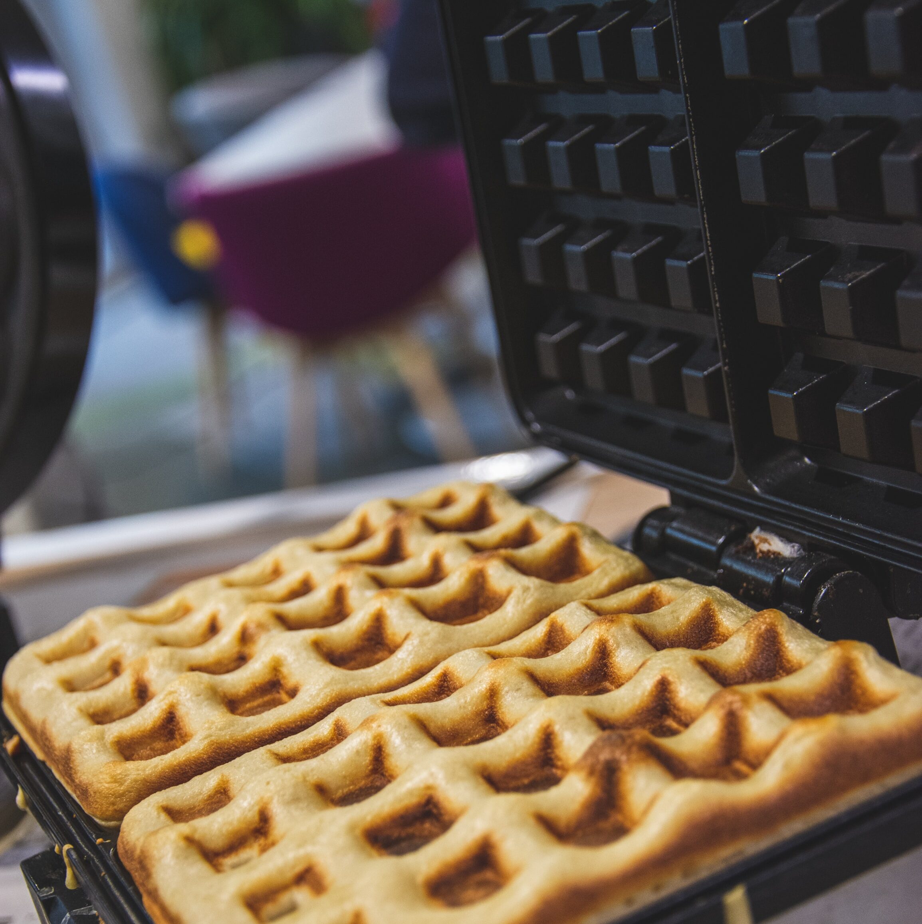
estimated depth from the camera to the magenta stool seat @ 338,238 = 3.38 m
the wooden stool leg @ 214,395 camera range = 3.77 m
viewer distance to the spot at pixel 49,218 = 1.82 m
